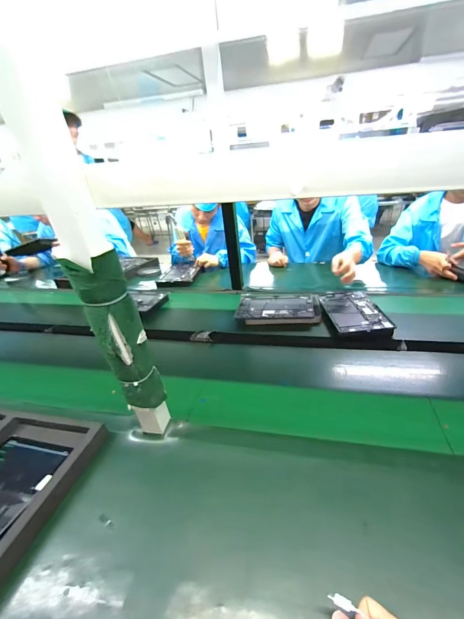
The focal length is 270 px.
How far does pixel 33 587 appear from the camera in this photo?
361 mm

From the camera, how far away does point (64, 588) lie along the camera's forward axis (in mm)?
354

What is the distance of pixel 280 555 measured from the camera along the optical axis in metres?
0.409

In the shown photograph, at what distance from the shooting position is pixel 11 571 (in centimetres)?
37.1

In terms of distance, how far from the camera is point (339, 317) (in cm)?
80.7

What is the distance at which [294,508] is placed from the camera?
17.40 inches

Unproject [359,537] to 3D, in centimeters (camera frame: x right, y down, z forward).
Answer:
(20.0, 35.6, 38.2)

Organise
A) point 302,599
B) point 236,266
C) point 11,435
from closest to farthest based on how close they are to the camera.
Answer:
point 302,599 → point 11,435 → point 236,266

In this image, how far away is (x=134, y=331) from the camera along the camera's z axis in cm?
43.3

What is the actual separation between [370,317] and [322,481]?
1.693ft

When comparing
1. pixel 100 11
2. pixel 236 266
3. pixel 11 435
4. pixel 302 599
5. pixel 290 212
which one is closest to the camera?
pixel 302 599

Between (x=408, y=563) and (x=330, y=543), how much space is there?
10.9 cm

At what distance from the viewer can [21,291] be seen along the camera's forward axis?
169.0cm

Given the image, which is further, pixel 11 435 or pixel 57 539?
pixel 11 435

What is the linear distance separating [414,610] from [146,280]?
54.10 inches

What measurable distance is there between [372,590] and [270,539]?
0.516ft

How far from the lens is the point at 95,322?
411 mm

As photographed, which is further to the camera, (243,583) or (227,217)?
(227,217)

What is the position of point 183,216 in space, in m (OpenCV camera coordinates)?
(-0.239, -0.471, 1.463)

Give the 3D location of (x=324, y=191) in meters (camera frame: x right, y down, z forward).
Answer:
(0.101, -0.126, 0.296)

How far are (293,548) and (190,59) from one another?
1159mm

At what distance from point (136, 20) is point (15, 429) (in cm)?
99.2

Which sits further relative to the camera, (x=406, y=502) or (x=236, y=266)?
(x=236, y=266)
